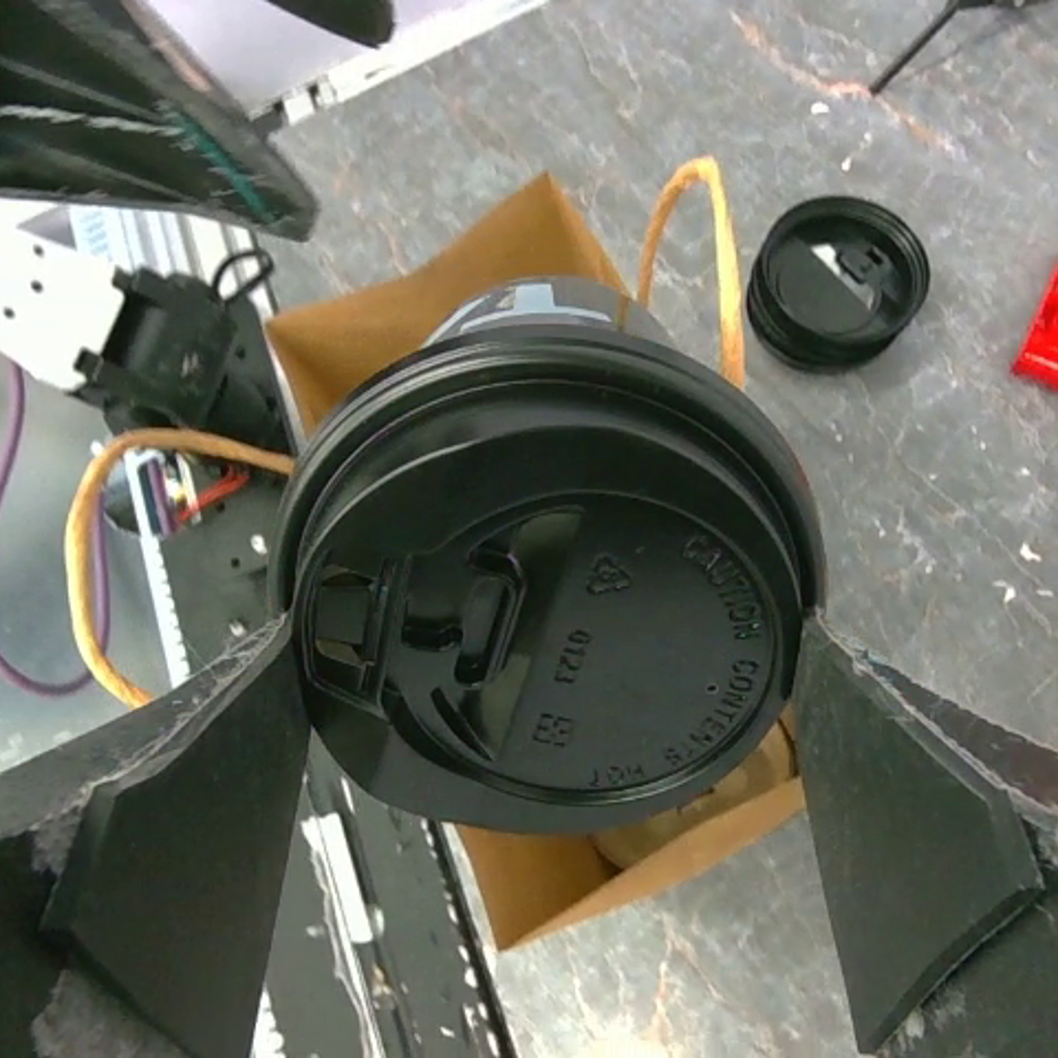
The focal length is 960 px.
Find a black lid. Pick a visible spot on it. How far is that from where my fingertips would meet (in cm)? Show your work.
Where the fingertips would meet: at (553, 639), depth ≈ 15.0 cm
Black lid: at (845, 270), depth ≈ 53.5 cm
Forward = object depth - fingertip depth = 53.5 - 15.0 = 38.5 cm
Right of the fingertips ≈ 16.0 cm
Down from the fingertips ≈ -16.4 cm
Distance = √(forward² + right² + down²) = √(38.5² + 16.0² + (-16.4)²) = 44.8 cm
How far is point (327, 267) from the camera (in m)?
0.655
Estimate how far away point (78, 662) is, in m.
0.595
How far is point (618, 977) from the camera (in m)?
0.487
